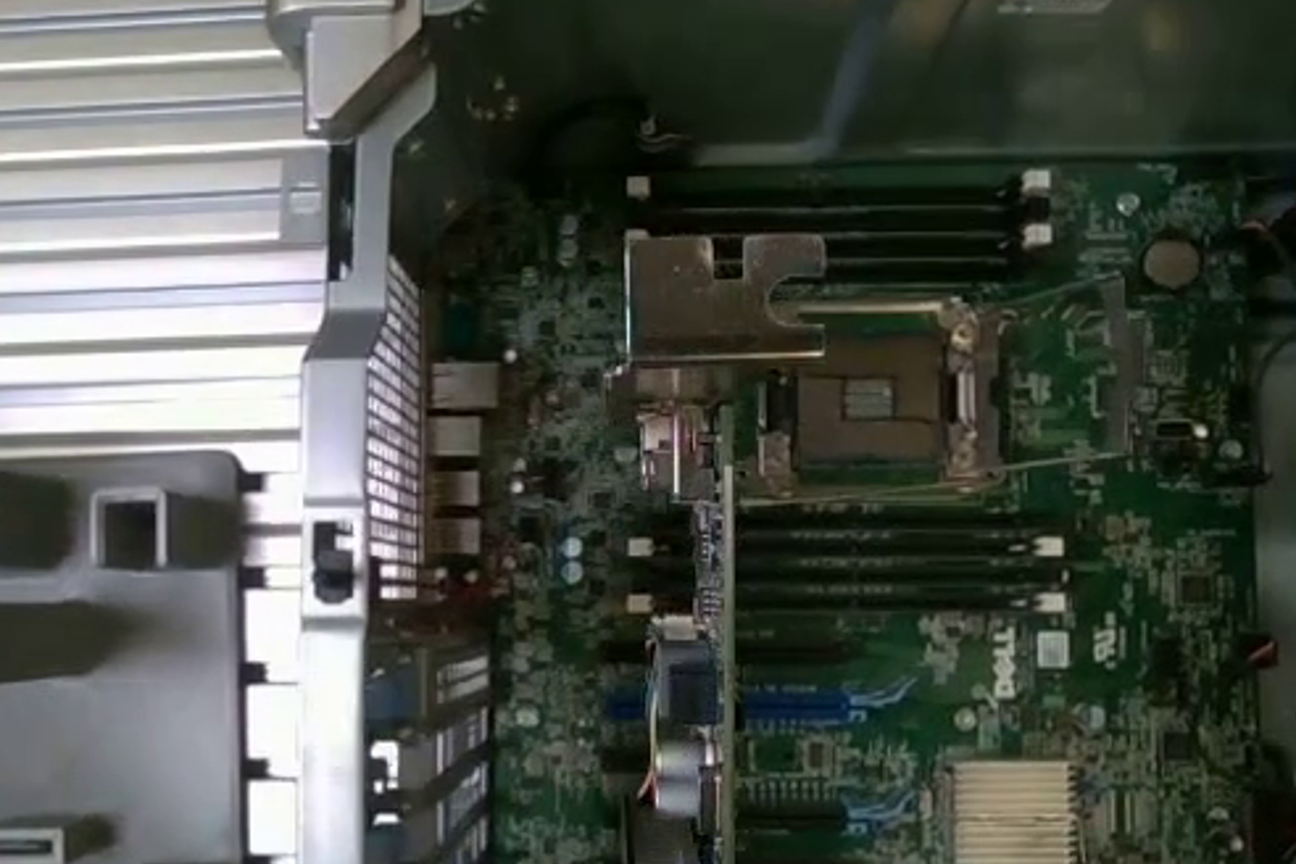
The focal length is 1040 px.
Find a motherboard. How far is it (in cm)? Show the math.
Pixel: (999, 646)
Edges: (485, 601), (1251, 561)
Span in pixels = √((1251 − 485)² + (601 − 561)²) = 767 px
Actual span ≈ 28.8 cm
Distance = focal length × actual span ÷ span in pixels = 1040 × 28.8 ÷ 767 = 39.1 cm
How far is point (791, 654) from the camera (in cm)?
39.2
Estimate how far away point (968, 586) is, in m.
0.386
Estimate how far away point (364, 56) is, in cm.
25.9
